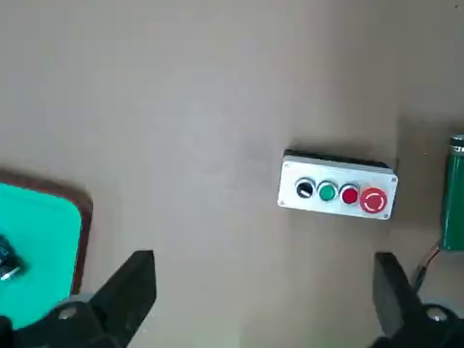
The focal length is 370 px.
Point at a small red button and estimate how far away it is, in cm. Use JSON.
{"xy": [374, 199], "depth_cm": 53.7}
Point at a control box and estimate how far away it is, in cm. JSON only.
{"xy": [318, 184], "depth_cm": 54.9}
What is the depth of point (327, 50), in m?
0.568
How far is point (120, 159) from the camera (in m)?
0.605
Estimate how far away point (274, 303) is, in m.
0.665
